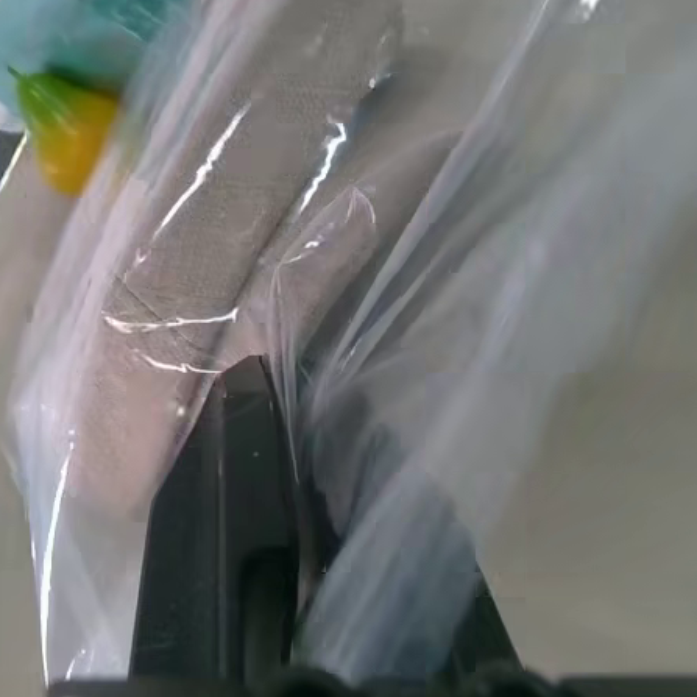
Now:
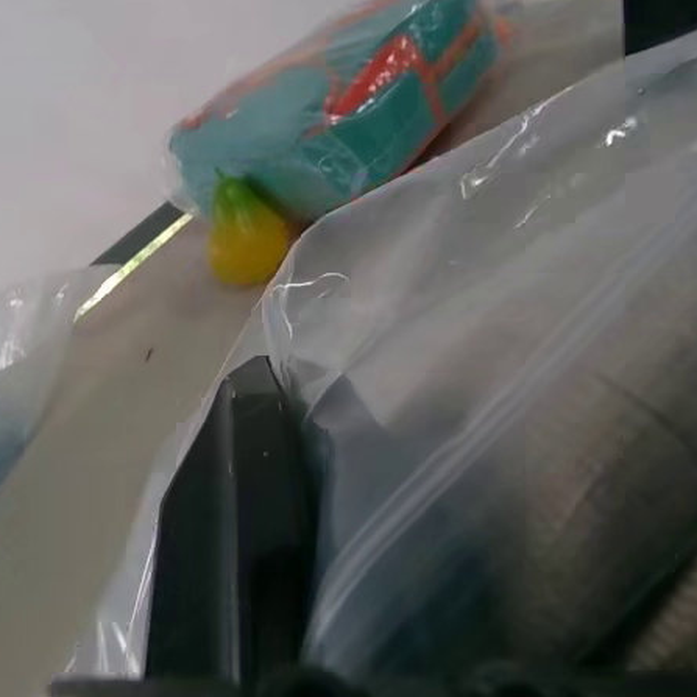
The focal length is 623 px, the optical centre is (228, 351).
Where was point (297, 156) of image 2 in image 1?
[88, 16]
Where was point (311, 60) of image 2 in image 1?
out of view
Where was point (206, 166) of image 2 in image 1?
[2, 70]
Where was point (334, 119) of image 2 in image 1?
out of view
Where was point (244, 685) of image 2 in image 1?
on the gripper
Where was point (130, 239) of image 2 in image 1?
out of view
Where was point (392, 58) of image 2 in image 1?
out of view
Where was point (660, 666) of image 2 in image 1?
on the gripper
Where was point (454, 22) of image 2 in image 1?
out of view
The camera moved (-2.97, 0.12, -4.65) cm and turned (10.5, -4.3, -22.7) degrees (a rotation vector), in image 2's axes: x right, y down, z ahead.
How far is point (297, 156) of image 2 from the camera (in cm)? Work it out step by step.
Same point in image 1: (88, 16)
Lens distortion: small
Without the rotation = (88, 16) rotated by (-10.5, 4.3, 22.7) degrees = (251, 134)
Disparity in x = 251 − 297 = -46 px
Pixels from centre = 251 − 228 = 23 px
Depth = (focal length × move right − pixels from centre × move ahead) / disparity = (623 × (-2.97) − 23 × (-4.65)) / (-46) = (-1850.31 − (-106.95)) / (-46) = -1743.36 / (-46) = 37.9 cm
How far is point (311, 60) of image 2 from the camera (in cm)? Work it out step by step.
Same point in image 1: out of view, so can't triangulate
Depth by eye ≈ 41.7 cm
